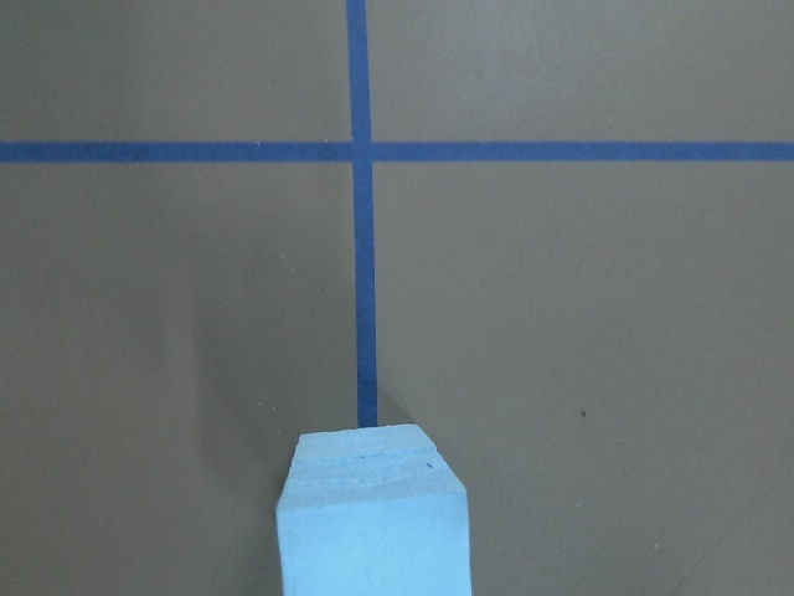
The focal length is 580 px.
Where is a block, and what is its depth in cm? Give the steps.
Position in the image: (374, 509)
Edges: (277, 510), (467, 510)
Apparent size = 467 − 277 = 190 px
Physical size ≈ 5.9 cm
Distance = focal length × physical size ÷ apparent size = 580 × 5.9 ÷ 190 = 18.0 cm
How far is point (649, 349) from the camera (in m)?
0.305
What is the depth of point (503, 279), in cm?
30.0
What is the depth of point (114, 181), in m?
0.285
